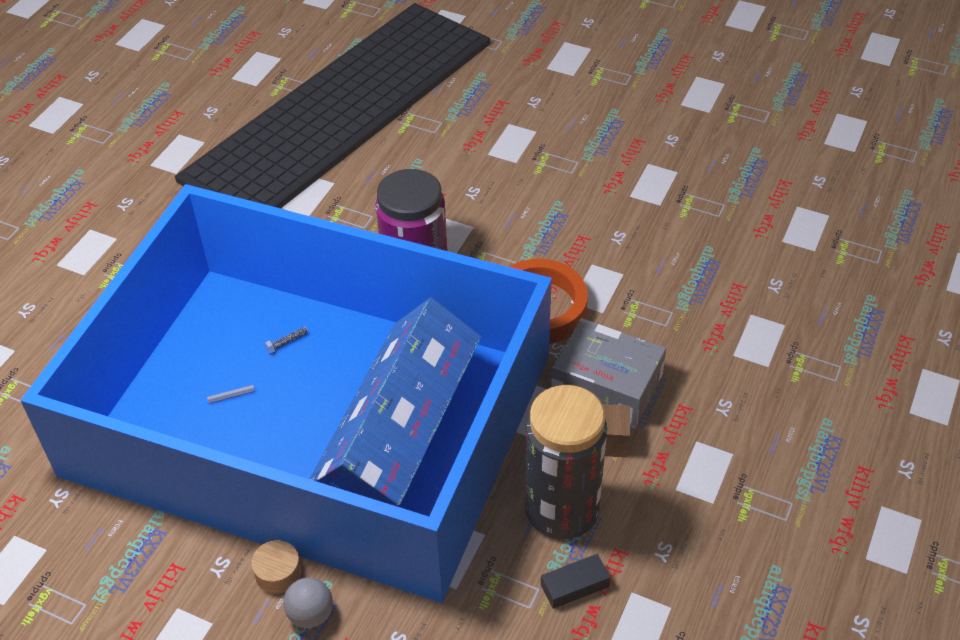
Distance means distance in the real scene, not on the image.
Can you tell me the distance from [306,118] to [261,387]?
0.405m

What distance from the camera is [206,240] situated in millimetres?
1350

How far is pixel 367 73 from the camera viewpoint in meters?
1.593

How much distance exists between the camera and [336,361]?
130.2cm

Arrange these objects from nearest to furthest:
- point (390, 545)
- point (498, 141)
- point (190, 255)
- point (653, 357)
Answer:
point (390, 545), point (653, 357), point (190, 255), point (498, 141)

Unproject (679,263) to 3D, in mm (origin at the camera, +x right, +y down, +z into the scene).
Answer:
(220, -62, 1390)

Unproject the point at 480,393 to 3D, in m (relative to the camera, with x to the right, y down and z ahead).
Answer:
(0.001, 0.074, 1.271)

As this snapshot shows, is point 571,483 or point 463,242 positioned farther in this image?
point 463,242

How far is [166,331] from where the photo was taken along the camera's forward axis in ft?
4.366

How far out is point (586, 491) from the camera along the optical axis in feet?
3.624

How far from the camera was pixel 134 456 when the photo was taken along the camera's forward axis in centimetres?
112.7

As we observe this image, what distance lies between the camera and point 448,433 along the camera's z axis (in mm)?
1239

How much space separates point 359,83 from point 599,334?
1.705 feet

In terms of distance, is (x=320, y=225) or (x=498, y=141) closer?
(x=320, y=225)

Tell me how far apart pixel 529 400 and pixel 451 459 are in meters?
0.105

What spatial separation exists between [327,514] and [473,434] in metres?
0.142

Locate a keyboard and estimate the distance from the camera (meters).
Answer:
[336, 109], 1.547 meters

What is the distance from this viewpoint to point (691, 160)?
4.923ft

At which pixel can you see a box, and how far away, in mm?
(398, 405), 1158 mm
